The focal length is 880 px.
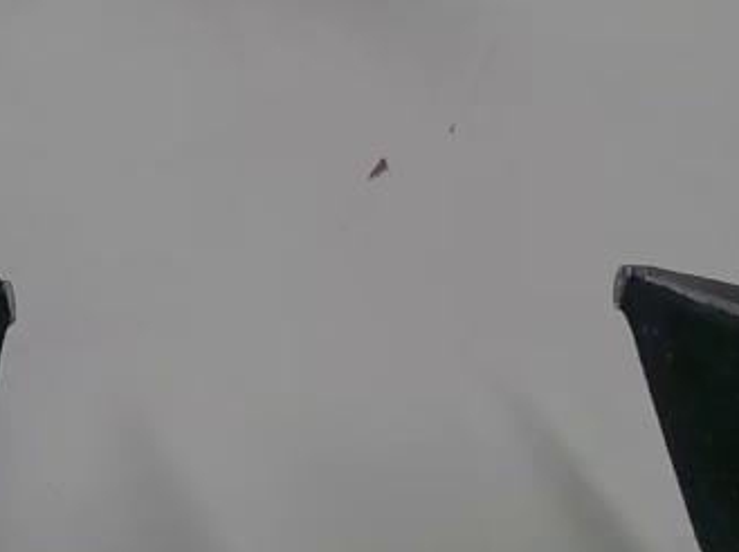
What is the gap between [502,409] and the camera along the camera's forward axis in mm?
178

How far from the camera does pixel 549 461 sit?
0.167 m

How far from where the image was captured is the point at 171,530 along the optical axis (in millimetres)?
163

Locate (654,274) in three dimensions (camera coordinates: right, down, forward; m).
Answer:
(0.032, 0.000, 0.104)

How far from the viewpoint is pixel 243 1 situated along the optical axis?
244 millimetres

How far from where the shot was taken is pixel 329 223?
0.693 feet

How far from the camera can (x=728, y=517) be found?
0.088m

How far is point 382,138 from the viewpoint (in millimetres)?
226

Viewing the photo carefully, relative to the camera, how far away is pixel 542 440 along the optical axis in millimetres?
171

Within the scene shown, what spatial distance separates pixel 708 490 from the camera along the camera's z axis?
9.2cm
